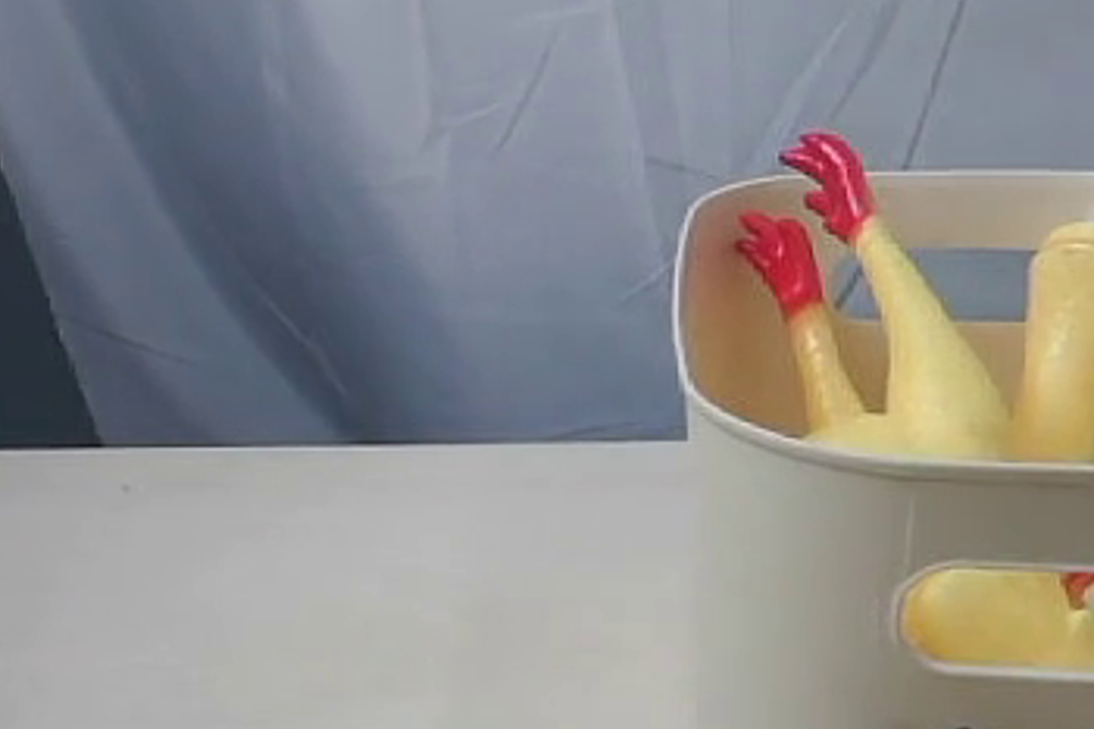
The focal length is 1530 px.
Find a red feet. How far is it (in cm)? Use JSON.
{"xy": [773, 248], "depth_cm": 51.9}
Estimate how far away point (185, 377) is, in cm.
95.3
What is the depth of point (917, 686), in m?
0.350
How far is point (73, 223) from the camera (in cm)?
92.2
